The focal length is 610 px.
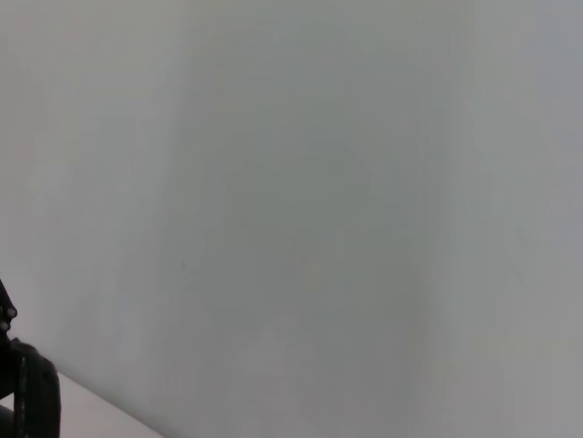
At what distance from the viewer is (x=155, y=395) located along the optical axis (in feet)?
1.821

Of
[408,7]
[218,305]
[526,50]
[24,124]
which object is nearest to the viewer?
[526,50]

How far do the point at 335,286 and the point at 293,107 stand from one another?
128 millimetres

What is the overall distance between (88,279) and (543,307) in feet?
1.401

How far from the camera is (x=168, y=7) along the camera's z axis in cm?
49.7

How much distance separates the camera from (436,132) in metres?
0.370

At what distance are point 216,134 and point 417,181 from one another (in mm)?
174

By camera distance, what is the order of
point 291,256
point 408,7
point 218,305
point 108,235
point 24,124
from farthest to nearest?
point 24,124 → point 108,235 → point 218,305 → point 291,256 → point 408,7

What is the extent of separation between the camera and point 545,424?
34.7 centimetres

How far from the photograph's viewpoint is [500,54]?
1.131 ft

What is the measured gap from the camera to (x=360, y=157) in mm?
402

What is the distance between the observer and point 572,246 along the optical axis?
1.087ft

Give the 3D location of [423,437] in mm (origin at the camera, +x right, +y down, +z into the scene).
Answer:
(83, 138, 393)

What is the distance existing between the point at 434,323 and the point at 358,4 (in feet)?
0.680

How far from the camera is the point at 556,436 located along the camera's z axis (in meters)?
0.344

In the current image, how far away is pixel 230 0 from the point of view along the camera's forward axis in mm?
456

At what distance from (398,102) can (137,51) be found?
25.6 centimetres

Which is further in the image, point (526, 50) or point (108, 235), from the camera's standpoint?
point (108, 235)

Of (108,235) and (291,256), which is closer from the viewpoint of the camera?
(291,256)

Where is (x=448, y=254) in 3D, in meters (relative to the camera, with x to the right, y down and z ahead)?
(0.095, 0.022, 0.372)

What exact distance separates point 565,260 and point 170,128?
319 mm

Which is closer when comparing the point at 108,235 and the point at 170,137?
the point at 170,137

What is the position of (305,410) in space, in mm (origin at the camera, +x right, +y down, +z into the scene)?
(10, 139, 449)
